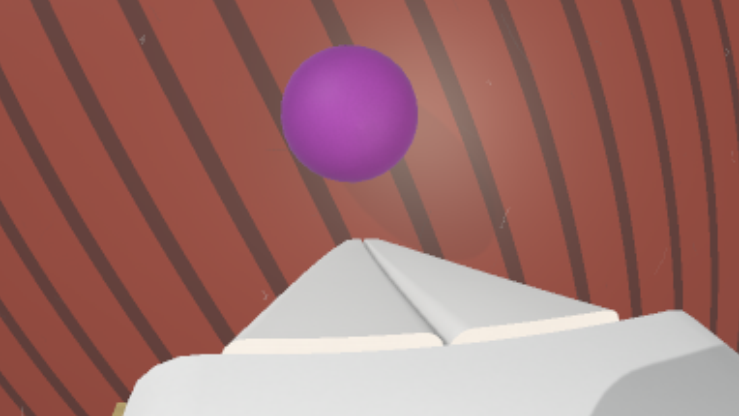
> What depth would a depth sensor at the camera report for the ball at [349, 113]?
0.133 m
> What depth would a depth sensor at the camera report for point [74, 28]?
0.146 m
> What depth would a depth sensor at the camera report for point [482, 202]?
0.198 m
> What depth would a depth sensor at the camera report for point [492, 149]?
0.192 m
